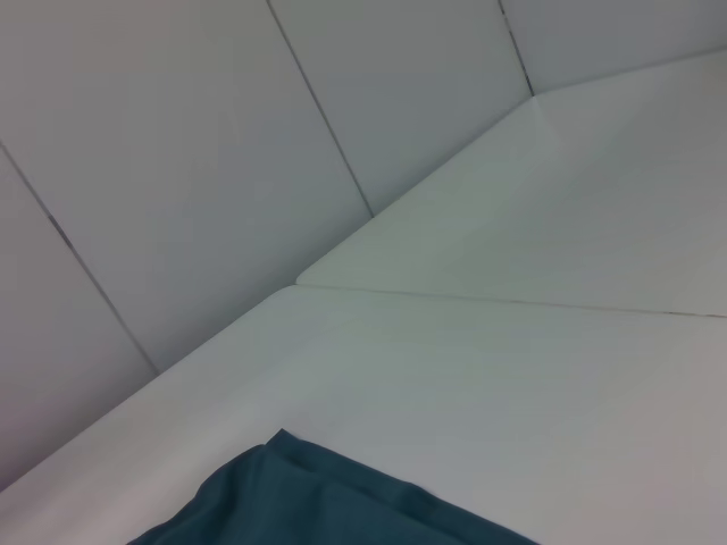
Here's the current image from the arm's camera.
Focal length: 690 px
Question: Estimate depth: pixel (x=82, y=459).
Answer: Approx. 0.756 m.

Question: How far does the camera sit from pixel (x=199, y=248)?
Answer: Approx. 0.940 m.

Question: Given pixel (x=489, y=192) and pixel (x=684, y=133), return the one closer to the camera.
Answer: Pixel (x=684, y=133).

Question: Camera-to-pixel (x=17, y=485) range?
Answer: Approx. 0.775 m.

Question: Which is nearer to the camera, would you say: pixel (x=471, y=394) or pixel (x=73, y=114)?
Answer: Pixel (x=471, y=394).

Question: how far is pixel (x=684, y=133) from pixel (x=471, y=394) in real life
Answer: Approx. 0.446 m.

